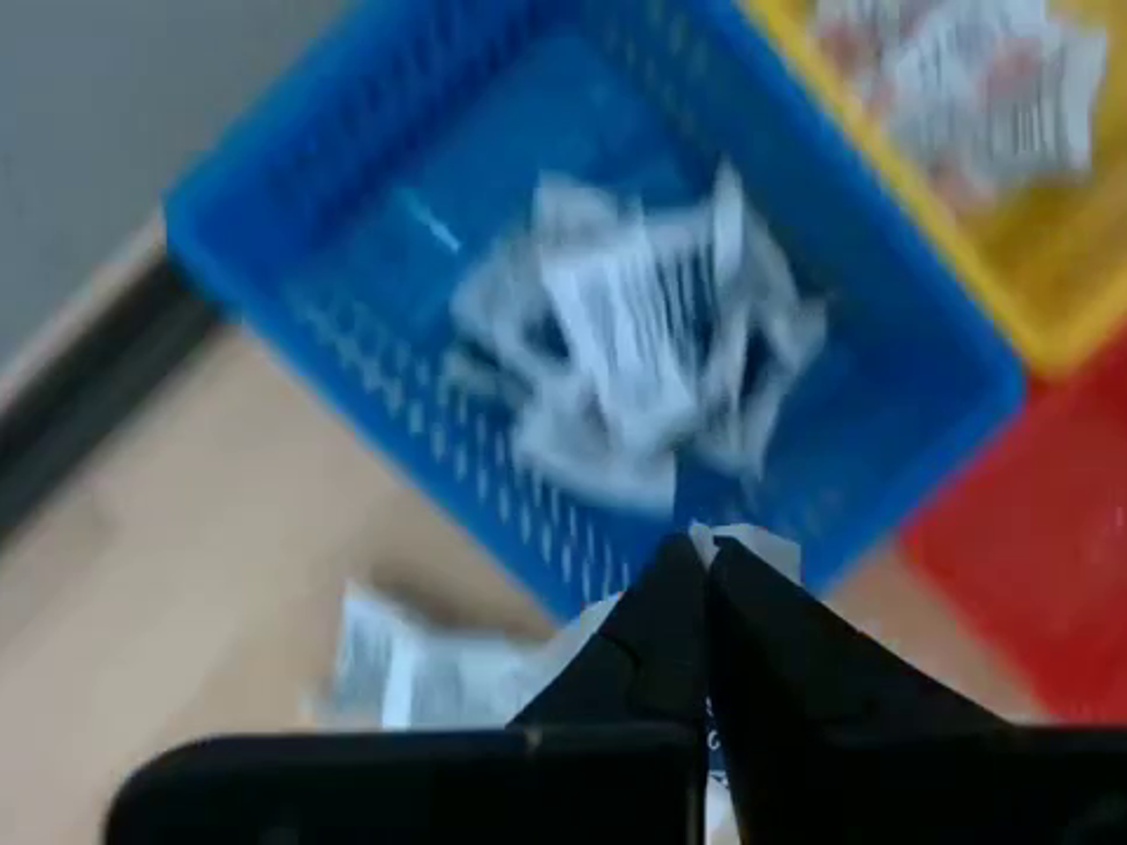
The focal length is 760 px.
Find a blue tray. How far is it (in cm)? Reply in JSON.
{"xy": [360, 188], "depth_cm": 18.6}
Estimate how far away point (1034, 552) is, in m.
0.234
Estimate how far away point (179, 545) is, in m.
0.208
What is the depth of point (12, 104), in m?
0.185
